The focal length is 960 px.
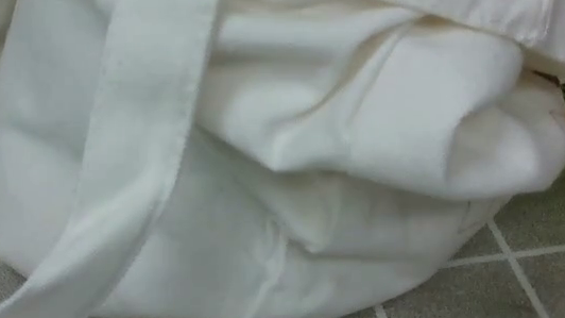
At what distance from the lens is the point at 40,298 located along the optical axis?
0.218 m

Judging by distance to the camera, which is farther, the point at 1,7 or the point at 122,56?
the point at 1,7

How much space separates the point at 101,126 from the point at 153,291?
76mm

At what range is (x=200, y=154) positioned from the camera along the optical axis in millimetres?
251

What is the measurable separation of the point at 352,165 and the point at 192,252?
6.5 centimetres

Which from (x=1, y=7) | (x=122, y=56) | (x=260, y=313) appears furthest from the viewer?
(x=1, y=7)

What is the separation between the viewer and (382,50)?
0.725 feet

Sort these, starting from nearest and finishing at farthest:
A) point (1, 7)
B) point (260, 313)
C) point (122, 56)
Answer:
point (122, 56) → point (260, 313) → point (1, 7)

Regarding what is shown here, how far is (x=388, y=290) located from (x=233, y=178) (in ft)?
0.220

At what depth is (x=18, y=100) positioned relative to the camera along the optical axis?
300 mm

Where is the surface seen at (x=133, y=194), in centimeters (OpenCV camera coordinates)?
(-3.3, 0.8, 21.1)

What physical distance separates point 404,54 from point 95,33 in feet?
0.287

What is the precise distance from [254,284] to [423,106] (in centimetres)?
8.9

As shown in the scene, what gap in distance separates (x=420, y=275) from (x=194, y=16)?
0.123m

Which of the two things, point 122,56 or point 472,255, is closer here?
point 122,56

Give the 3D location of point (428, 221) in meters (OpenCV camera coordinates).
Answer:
(0.039, 0.017, 0.265)

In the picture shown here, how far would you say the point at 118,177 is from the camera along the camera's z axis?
0.212m

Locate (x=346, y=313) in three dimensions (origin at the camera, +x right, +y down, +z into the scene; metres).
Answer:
(0.019, 0.047, 0.295)

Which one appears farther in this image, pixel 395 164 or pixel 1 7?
pixel 1 7

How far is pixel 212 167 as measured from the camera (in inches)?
9.95

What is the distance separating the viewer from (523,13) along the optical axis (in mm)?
232

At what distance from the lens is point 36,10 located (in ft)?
0.927

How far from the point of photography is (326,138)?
221 mm
